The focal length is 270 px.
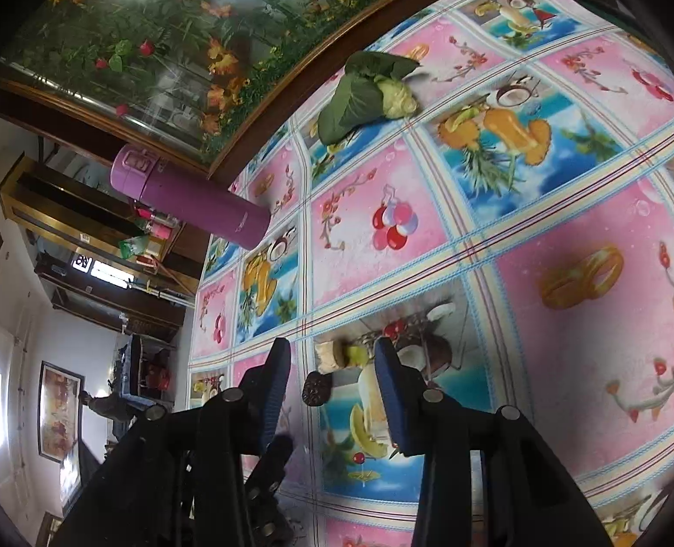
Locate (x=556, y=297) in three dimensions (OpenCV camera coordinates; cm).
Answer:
(10.9, 1.1, 9.8)

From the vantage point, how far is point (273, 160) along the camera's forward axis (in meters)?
0.388

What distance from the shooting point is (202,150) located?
3.882ft

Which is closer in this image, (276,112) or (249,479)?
(249,479)

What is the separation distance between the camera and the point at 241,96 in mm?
945

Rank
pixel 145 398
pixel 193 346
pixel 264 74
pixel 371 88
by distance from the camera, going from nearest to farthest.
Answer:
pixel 371 88 → pixel 193 346 → pixel 264 74 → pixel 145 398

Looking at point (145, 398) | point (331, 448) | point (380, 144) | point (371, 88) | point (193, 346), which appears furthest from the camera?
point (145, 398)

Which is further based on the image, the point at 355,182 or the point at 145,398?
the point at 145,398

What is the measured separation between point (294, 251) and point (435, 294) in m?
0.169

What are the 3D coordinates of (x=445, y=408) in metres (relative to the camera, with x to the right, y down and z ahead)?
(0.034, 0.042, 0.071)

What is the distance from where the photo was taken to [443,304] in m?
0.144

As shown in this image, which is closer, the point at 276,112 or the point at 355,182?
the point at 355,182

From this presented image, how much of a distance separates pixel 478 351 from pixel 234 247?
39.3 centimetres

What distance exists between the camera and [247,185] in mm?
441

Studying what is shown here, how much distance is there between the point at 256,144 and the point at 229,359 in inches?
43.67

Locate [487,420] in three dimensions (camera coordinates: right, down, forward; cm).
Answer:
(5.0, 4.8, 6.7)

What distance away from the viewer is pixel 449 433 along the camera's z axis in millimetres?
61

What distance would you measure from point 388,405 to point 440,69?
31.6 centimetres

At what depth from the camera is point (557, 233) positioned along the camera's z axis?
105 millimetres

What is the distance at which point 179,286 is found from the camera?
2001mm

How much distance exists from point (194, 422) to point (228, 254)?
0.393 meters

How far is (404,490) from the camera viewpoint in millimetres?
113

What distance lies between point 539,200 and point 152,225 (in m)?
1.933
